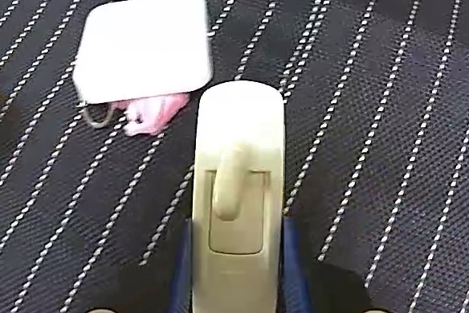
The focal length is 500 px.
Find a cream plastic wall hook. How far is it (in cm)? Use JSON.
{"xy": [239, 114], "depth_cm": 12.3}
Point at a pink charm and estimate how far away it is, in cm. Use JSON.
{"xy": [145, 114], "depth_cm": 20.0}
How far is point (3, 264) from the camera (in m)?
0.188
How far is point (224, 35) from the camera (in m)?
0.227
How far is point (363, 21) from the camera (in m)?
0.220
